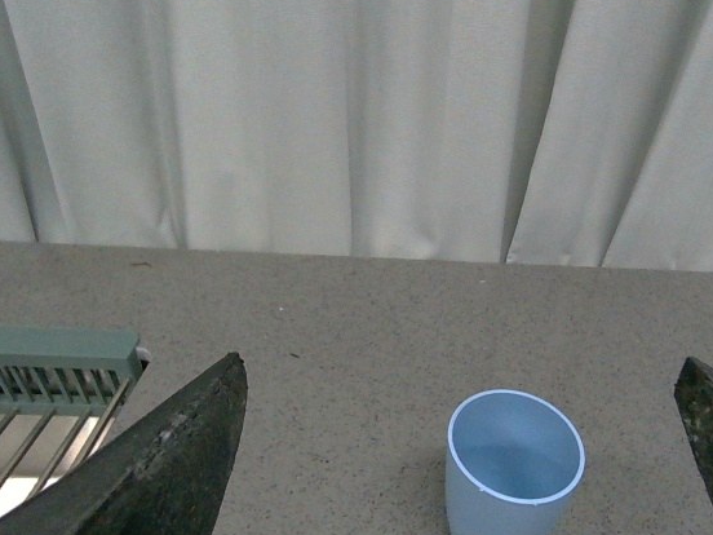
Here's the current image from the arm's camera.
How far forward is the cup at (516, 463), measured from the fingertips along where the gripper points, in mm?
162 mm

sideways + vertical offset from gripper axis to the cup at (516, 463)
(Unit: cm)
6.2 cm to the right, then 21.9 cm down

